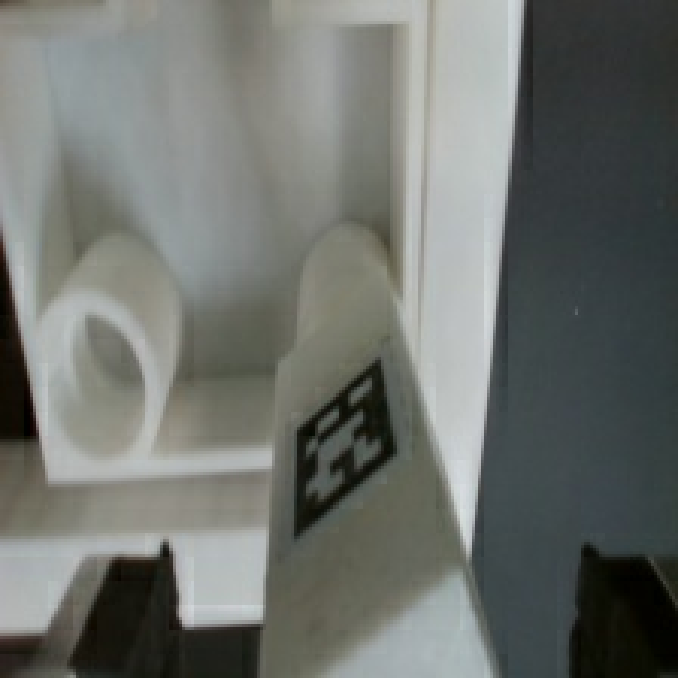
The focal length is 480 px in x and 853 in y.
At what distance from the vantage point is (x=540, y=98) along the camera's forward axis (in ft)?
0.48

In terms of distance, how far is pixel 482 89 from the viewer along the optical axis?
0.11 m

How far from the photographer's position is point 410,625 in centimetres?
6.6

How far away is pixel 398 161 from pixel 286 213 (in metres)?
0.04

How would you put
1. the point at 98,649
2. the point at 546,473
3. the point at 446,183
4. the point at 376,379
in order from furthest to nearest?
the point at 546,473
the point at 446,183
the point at 376,379
the point at 98,649

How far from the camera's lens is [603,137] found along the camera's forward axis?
0.15 meters

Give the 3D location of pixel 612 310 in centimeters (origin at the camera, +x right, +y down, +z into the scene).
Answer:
(9.3, -0.5, 16.5)

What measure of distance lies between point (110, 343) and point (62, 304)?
0.03m

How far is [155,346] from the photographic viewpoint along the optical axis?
0.426 feet

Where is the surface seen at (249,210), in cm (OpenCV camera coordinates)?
(-2.9, -2.1, 14.5)

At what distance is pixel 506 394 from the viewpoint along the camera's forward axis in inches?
6.69

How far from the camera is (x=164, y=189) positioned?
0.14 m

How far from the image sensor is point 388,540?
73mm

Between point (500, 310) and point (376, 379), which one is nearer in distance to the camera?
point (376, 379)

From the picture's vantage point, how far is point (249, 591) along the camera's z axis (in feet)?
0.48

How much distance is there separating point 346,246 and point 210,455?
0.05 meters

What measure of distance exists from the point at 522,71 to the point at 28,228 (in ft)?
0.45

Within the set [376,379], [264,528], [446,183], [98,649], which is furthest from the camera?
[264,528]

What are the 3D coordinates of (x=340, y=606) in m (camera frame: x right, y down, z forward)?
(-0.001, 0.023, 0.071)

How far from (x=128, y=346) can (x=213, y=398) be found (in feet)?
0.09

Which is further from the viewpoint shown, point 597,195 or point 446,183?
point 597,195

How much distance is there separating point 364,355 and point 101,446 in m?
0.08

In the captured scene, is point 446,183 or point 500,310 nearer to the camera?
point 446,183
